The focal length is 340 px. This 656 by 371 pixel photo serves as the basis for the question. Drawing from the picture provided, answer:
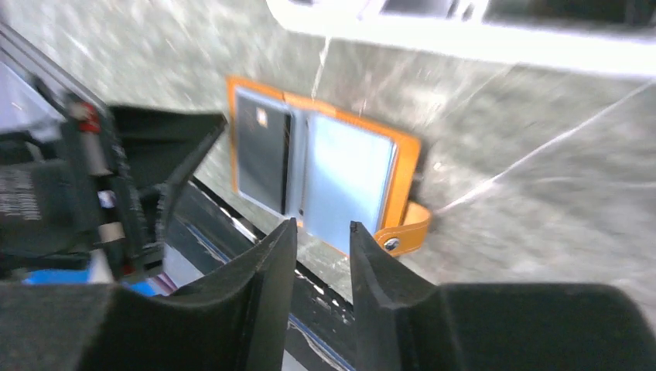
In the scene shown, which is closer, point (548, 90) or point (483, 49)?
point (483, 49)

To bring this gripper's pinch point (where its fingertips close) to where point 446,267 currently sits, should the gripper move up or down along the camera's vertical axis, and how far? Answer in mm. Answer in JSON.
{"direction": "down", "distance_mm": 35}

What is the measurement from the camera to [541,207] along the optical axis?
0.17 m

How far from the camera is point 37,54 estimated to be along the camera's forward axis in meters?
0.44

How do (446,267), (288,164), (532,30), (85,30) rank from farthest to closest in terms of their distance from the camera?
(85,30) → (288,164) → (446,267) → (532,30)

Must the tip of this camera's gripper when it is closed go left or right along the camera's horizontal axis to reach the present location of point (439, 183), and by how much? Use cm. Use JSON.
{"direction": "right", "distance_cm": 6.8}

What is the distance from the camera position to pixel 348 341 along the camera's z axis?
0.980ft

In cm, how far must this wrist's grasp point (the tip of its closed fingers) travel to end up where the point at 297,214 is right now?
11.3

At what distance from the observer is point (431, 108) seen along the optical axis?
183mm

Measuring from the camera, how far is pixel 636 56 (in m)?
0.10

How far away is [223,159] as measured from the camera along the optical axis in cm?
30.3

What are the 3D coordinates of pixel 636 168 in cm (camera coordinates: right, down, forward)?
(13.1, -0.6, 14.3)

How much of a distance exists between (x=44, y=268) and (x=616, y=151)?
288mm

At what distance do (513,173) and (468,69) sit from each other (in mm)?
58

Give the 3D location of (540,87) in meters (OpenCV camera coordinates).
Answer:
(0.094, -0.044, 0.152)

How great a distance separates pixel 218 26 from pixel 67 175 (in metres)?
0.14

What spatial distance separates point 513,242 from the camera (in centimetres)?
18.5

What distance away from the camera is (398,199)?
0.20m

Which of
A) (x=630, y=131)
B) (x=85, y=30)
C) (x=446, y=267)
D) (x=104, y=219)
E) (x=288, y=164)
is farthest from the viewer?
(x=85, y=30)

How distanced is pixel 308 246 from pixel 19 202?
0.18 m

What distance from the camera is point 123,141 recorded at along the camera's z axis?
8.12 inches

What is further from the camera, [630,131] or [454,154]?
[454,154]

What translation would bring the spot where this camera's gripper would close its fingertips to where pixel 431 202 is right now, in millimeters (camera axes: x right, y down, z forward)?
(65, -8, 55)

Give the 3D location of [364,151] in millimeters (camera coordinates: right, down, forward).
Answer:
(19, -20, 203)

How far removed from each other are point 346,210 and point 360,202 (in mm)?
14

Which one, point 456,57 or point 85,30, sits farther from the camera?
point 85,30

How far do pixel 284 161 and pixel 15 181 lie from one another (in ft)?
0.48
